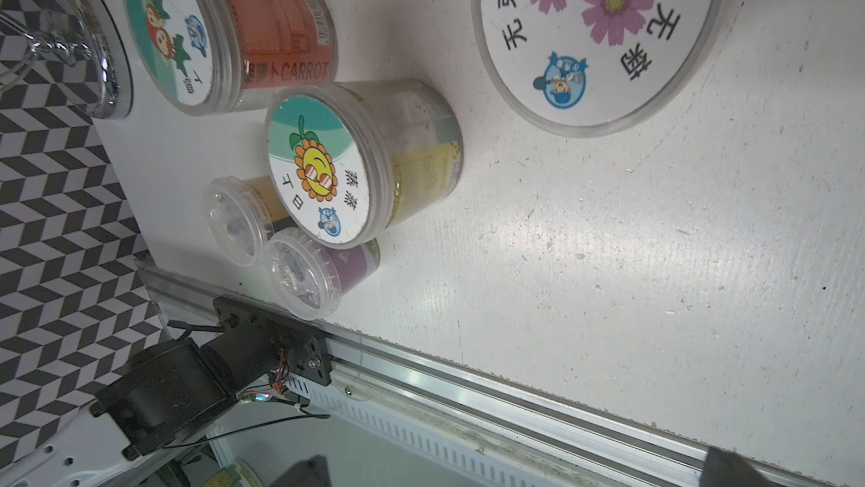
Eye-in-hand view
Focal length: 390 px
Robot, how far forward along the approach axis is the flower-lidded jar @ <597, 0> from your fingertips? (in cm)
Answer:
7.8 cm
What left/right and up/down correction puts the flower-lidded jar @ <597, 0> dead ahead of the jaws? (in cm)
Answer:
Right: 3.2 cm; up: 9.9 cm
